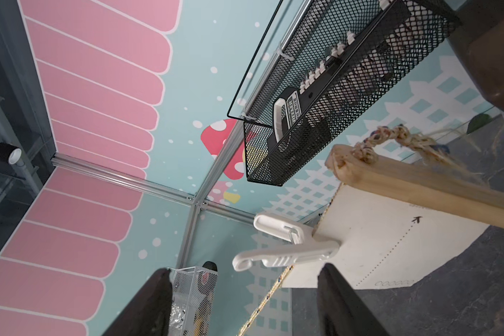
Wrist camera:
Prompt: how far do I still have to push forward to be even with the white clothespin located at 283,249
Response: 0.040 m

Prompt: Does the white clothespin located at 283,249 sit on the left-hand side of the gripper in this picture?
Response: No

